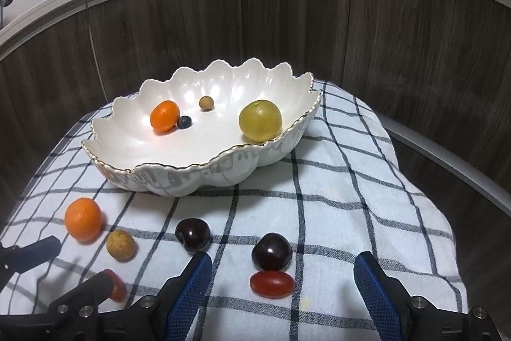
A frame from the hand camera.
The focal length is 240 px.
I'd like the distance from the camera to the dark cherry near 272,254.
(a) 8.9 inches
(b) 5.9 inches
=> (b)
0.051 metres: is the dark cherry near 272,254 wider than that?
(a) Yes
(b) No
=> (b)
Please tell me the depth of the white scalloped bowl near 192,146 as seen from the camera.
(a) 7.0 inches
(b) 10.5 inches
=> (b)
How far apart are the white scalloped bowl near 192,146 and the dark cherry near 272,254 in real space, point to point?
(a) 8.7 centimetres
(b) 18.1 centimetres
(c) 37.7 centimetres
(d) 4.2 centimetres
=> (b)
